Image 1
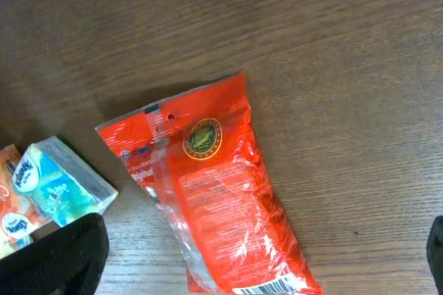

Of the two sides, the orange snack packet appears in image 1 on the left.
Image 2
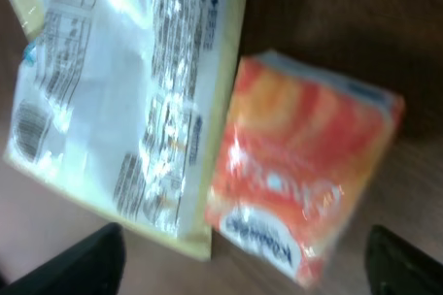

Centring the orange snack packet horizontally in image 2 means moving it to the left.
